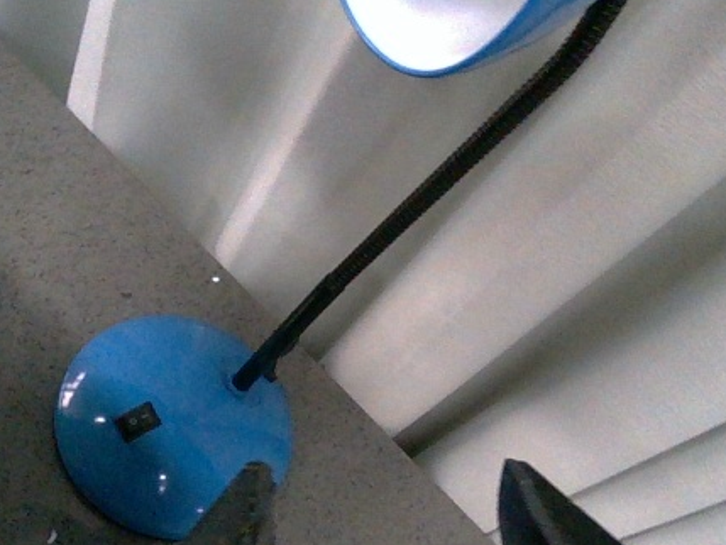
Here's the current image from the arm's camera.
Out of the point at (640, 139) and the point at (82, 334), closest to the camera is the point at (640, 139).
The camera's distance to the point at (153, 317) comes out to 41.2 cm.
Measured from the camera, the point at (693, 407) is 32.5 cm away.
